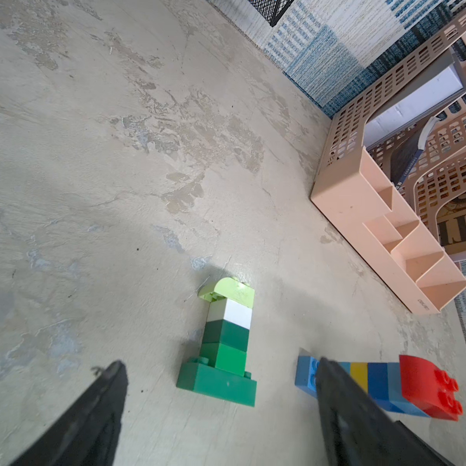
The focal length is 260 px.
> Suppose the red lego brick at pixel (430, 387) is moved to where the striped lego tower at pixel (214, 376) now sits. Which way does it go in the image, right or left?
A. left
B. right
A. left
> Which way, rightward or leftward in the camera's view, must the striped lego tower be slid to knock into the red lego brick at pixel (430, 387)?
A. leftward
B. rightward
B. rightward
